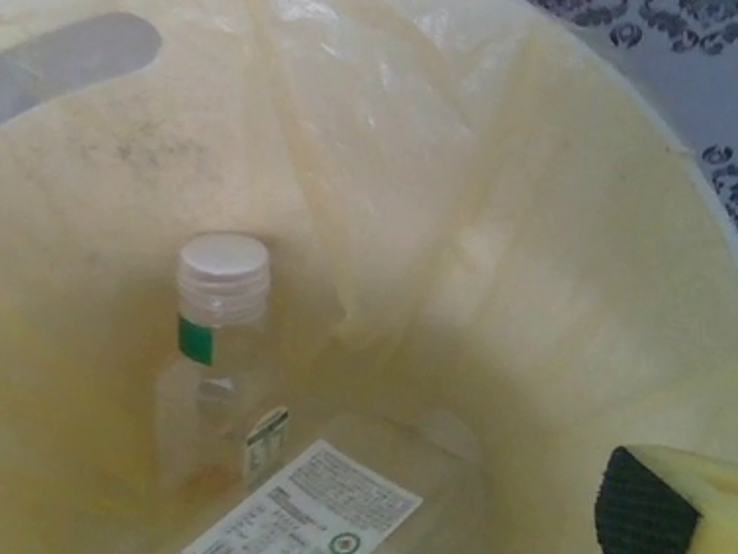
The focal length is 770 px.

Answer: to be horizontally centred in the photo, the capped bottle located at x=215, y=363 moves right.
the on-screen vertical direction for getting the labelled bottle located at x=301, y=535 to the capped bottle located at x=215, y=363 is up
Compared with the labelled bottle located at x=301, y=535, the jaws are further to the left in the image.
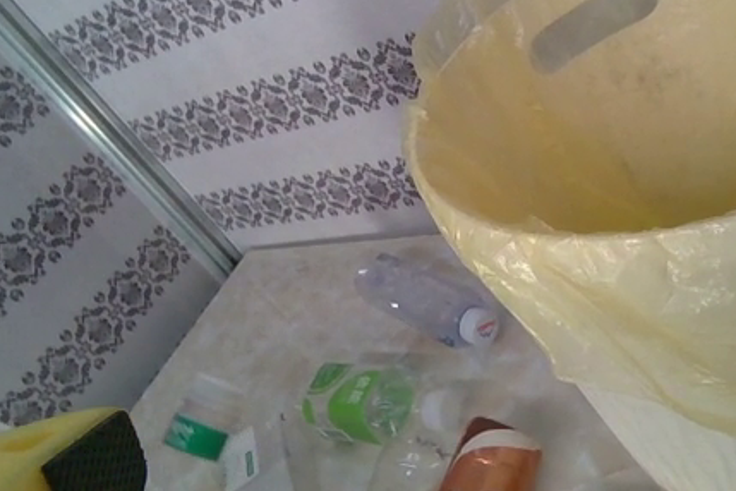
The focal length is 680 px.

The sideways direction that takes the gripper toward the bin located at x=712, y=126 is right.
